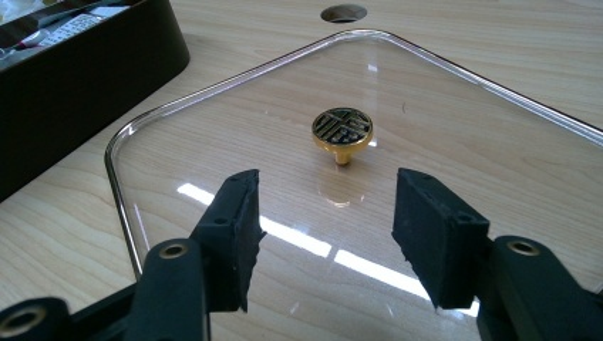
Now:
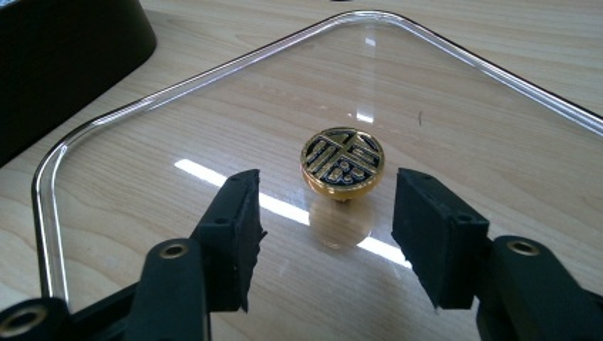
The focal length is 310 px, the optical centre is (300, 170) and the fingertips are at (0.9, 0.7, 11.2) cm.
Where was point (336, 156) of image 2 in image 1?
[337, 126]
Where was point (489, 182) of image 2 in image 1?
[456, 150]
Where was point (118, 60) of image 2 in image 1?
[162, 69]
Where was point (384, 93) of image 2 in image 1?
[375, 90]
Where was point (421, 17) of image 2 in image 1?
[407, 34]
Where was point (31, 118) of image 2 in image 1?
[99, 112]
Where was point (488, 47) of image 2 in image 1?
[460, 56]
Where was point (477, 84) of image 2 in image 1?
[449, 83]
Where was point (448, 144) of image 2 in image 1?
[424, 125]
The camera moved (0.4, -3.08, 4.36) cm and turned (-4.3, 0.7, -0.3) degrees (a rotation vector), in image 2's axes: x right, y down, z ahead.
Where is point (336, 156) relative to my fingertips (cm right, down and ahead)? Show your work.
In image 1: (337, 126)
Lens distortion: small
Without the rotation = (337, 126) rotated by (4.3, -0.7, 0.3) degrees = (334, 102)
Disparity in y = 102 − 156 = -54 px
Pixels from centre = 102 − 170 = -68 px
Depth = (focal length × move down − pixels from centre × move ahead) / disparity = (310 × (-3.08) − (-68) × 4.36) / (-54) = (-954.8 − (-296.48)) / (-54) = -658.32 / (-54) = 12.2 cm
Right of the camera = (x − centre x) × depth / focal length = (336 − 300) × 12.2 / 310 = 1.4 cm
Down from the camera = (y − centre y) × depth / focal length = (156 − 170) × 12.2 / 310 = -0.6 cm
From the fingertips = (right, down, depth) − fingertips = (1.4, -0.6, 12.2) − (0.9, 0.7, 11.2) = (0.5, -1.3, 1.0) cm
Between the fingers? maybe
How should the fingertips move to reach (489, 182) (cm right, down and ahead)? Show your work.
In image 1: (456, 150)
Lens distortion: small
Without the rotation = (456, 150) rotated by (4.3, -0.7, 0.3) degrees = (453, 127)
Disparity in y = 127 − 182 = -55 px
Pixels from centre = 127 − 170 = -43 px
Depth = (focal length × move down − pixels from centre × move ahead) / disparity = (310 × (-3.08) − (-43) × 4.36) / (-55) = (-954.8 − (-187.48)) / (-55) = -767.32 / (-55) = 14.0 cm
Right of the camera = (x − centre x) × depth / focal length = (489 − 300) × 14.0 / 310 = 8.5 cm
Down from the camera = (y − centre y) × depth / focal length = (182 − 170) × 14.0 / 310 = 0.5 cm
From the fingertips = (right, down, depth) − fingertips = (8.5, 0.5, 14.0) − (0.9, 0.7, 11.2) = (7.6, -0.2, 2.8) cm
Between the fingers? no
